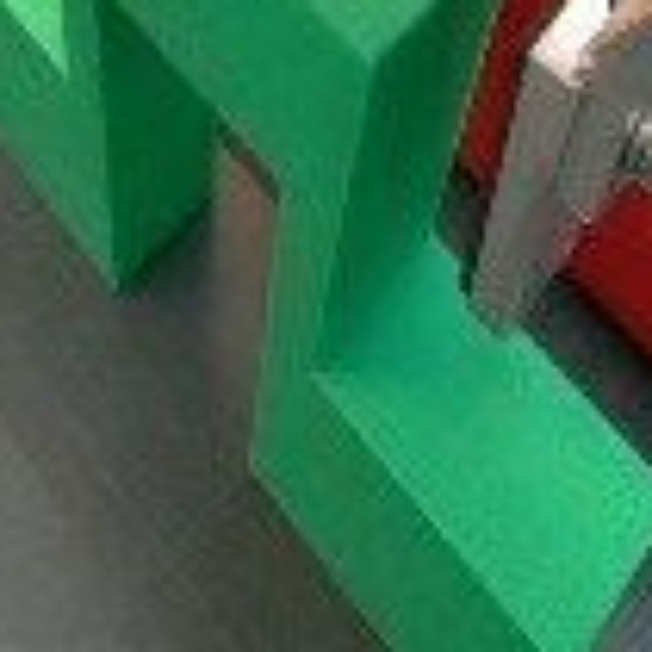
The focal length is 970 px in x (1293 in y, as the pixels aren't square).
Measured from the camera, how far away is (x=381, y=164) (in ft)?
0.42

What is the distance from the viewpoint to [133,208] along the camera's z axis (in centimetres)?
19.1

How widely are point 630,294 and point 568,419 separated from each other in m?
0.06

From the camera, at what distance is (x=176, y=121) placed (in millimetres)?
187

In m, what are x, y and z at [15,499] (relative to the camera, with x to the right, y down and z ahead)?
(-0.061, 0.025, 0.185)

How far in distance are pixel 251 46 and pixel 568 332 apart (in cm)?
11.6

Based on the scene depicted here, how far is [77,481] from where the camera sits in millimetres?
189

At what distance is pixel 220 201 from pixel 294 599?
0.07m

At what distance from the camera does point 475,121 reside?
0.22m

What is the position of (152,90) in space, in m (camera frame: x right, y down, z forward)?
(-0.032, -0.033, 0.175)

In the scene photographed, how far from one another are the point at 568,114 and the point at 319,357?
2.13 inches

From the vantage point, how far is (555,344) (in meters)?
0.21

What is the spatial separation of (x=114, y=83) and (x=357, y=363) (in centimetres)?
5.5

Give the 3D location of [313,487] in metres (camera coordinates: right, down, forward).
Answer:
(-0.003, 0.021, 0.175)

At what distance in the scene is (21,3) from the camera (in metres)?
0.17

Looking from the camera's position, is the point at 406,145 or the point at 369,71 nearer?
the point at 369,71

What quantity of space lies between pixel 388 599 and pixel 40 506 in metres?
0.07

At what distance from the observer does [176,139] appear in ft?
0.63

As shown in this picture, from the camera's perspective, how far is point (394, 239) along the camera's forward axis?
0.489 ft
